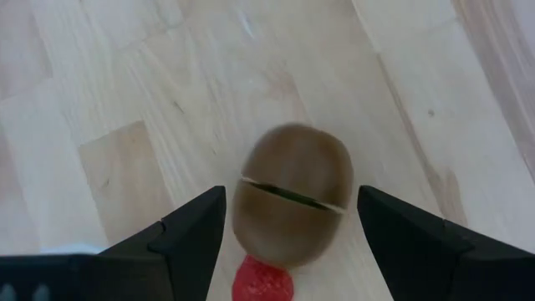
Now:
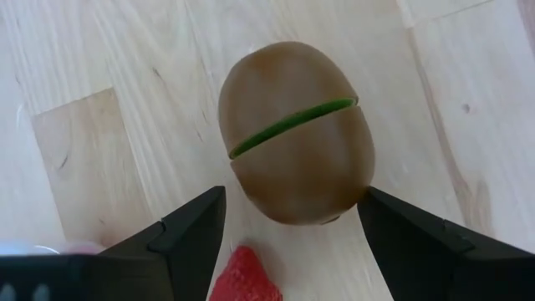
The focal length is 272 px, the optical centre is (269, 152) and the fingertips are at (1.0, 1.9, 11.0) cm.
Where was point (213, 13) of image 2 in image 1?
[219, 55]
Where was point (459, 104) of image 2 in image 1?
[425, 110]
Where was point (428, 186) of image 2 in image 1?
[406, 181]
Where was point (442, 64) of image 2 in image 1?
[407, 79]
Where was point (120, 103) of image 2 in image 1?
[149, 131]
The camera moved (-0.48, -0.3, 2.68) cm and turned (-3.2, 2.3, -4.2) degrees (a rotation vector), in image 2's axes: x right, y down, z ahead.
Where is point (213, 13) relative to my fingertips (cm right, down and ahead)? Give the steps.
Match in image 1: (219, 55)
Lens distortion: small
Without the rotation = (219, 55) rotated by (3.2, -2.3, 4.2) degrees = (214, 33)
Shift in y = 33 - 13 = 20 px
Pixels from centre = 33 - 152 = -119 px
Depth = (focal length * move down - pixels from centre * move ahead) / shift = (272 * (-0.3) - (-119) * 2.68) / 20 = (-81.6 - (-318.92)) / 20 = 237.32 / 20 = 11.9 cm
Right of the camera = (x - centre x) * depth / focal length = (213 - 269) * 11.9 / 272 = -2.4 cm
Down from the camera = (y - centre y) * depth / focal length = (13 - 152) * 11.9 / 272 = -6.1 cm
From the fingertips = (right, down, depth) - fingertips = (-2.4, -6.1, 11.9) - (1.0, 1.9, 11.0) = (-3.4, -8.0, 0.9) cm
Between the fingers? no
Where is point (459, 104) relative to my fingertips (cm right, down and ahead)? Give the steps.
Match in image 1: (425, 110)
Lens distortion: small
Without the rotation = (425, 110) rotated by (3.2, -2.3, 4.2) degrees = (415, 106)
Shift in x = 415 - 459 = -44 px
Pixels from centre = 415 - 269 = 146 px
Depth = (focal length * move right - pixels from centre * move ahead) / shift = (272 * (-0.48) - 146 * 2.68) / (-44) = (-130.56 - 391.28) / (-44) = -521.84 / (-44) = 11.9 cm
Right of the camera = (x - centre x) * depth / focal length = (459 - 269) * 11.9 / 272 = 8.3 cm
Down from the camera = (y - centre y) * depth / focal length = (104 - 152) * 11.9 / 272 = -2.1 cm
From the fingertips = (right, down, depth) - fingertips = (8.3, -2.1, 11.9) - (1.0, 1.9, 11.0) = (7.3, -4.0, 0.9) cm
Between the fingers? no
